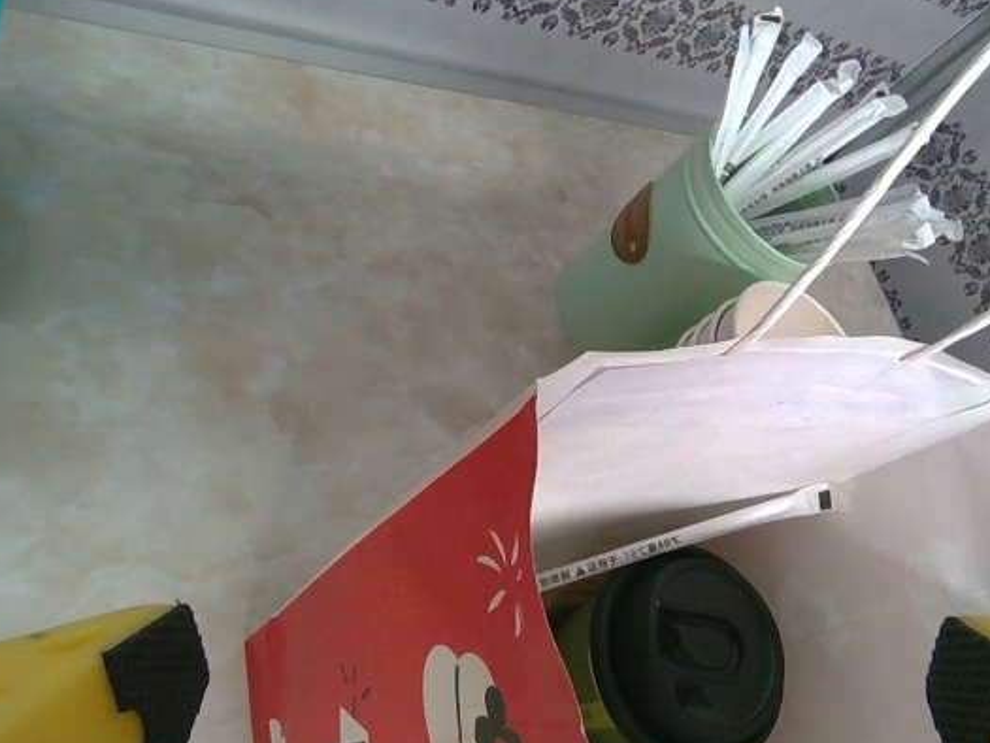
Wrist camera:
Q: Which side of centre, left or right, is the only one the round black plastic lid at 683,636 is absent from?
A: left
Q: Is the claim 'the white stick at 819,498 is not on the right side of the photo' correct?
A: no
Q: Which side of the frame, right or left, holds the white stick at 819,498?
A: right
